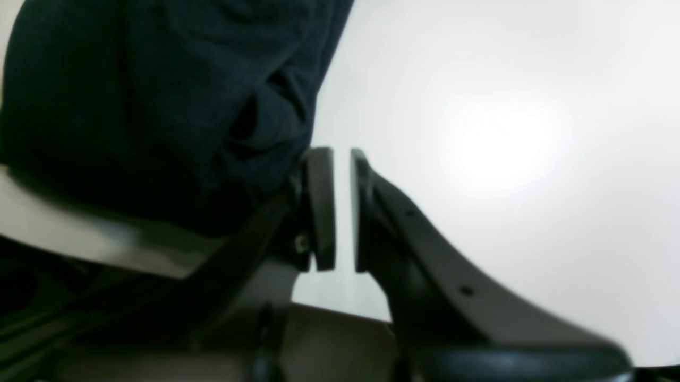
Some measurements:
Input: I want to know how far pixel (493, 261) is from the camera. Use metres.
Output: 0.176
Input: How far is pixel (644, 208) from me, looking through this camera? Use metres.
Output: 0.188
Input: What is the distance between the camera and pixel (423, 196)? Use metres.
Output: 0.174
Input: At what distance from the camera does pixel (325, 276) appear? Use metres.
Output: 0.168
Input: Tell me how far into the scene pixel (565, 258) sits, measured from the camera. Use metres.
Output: 0.181
